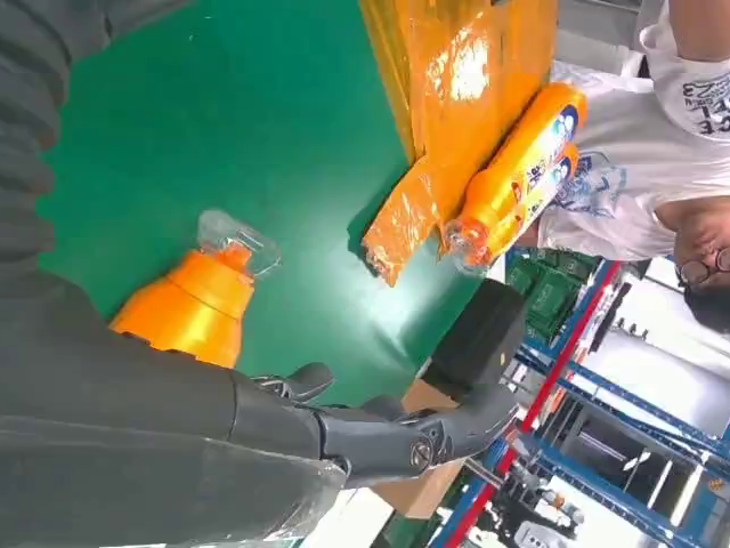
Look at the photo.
What's the as-the-crow-flies distance from the surface at <422, 401> to the surface at <295, 361>?
Answer:
approx 425 mm
Checking: how far is the surface at <295, 361> from my camera right now?
Answer:
Looks like 528 mm.
Estimate how far from the lens the surface at <288, 357> is.
Answer:
About 510 mm from the camera.
